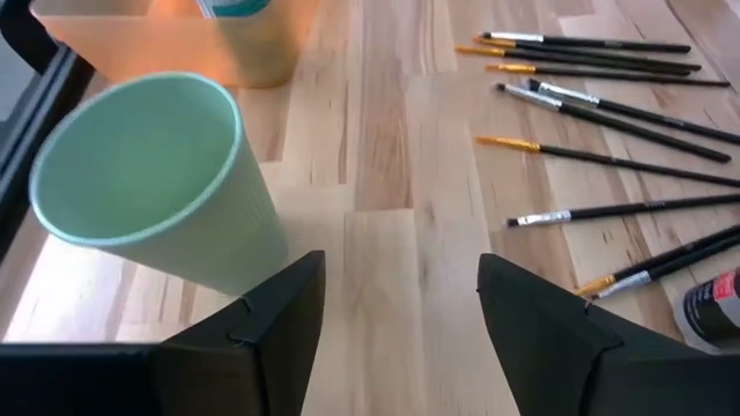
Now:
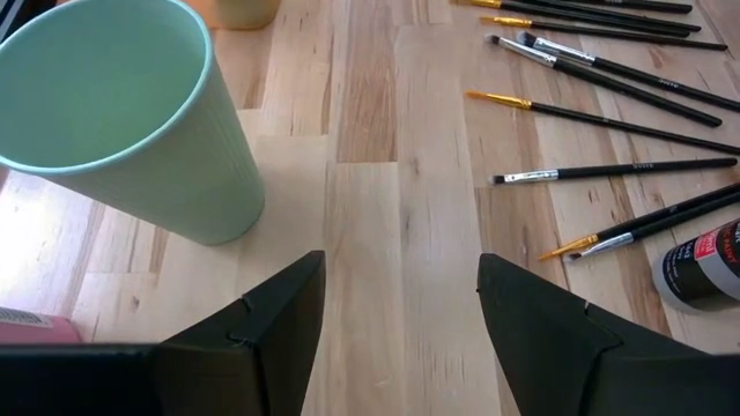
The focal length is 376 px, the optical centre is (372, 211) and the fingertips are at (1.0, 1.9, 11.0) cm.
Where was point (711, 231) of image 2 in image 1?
[729, 272]
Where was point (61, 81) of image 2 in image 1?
[109, 156]
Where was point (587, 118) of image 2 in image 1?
[596, 158]
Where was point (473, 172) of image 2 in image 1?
[487, 216]
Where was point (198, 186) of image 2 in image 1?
[227, 246]
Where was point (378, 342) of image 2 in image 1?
[401, 391]
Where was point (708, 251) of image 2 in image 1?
[726, 293]
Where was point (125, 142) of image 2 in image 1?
[165, 211]
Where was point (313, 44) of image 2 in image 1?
[329, 98]
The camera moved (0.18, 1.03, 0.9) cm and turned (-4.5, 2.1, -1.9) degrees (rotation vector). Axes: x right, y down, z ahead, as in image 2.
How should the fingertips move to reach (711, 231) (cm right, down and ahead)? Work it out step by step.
Same point in image 1: (729, 272)
Lens distortion: small
Without the rotation = (729, 272) rotated by (4.5, -2.1, 1.9) degrees = (699, 252)
Shift in y = 252 - 231 = 21 px
Pixels from centre = 252 - 211 = 41 px
Depth = (focal length * move down - pixels from centre * move ahead) / shift = (376 * 1.03 - 41 * 0.9) / 21 = (387.28 - 36.9) / 21 = 350.38 / 21 = 16.7 cm
Right of the camera ≈ 15.3 cm
Down from the camera ≈ 0.9 cm
Offset = (right, down, depth) - fingertips = (15.3, 0.9, 16.7) - (1.0, 1.9, 11.0) = (14.3, -1.0, 5.7) cm
Between the fingers? no
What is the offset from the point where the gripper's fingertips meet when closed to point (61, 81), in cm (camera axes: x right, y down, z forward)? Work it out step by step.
Same point in image 1: (109, 156)
Lens distortion: small
Without the rotation = (109, 156) rotated by (4.5, -2.1, 1.9) degrees = (86, 114)
Shift in y = 114 - 81 = 33 px
Pixels from centre = 114 - 211 = -97 px
Depth = (focal length * move down - pixels from centre * move ahead) / shift = (376 * 1.03 - (-97) * 0.9) / 33 = (387.28 - (-87.3)) / 33 = 474.58 / 33 = 14.4 cm
Right of the camera ≈ -12.1 cm
Down from the camera ≈ -5.1 cm
Offset = (right, down, depth) - fingertips = (-12.1, -5.1, 14.4) - (1.0, 1.9, 11.0) = (-13.1, -7.0, 3.4) cm
Between the fingers? no
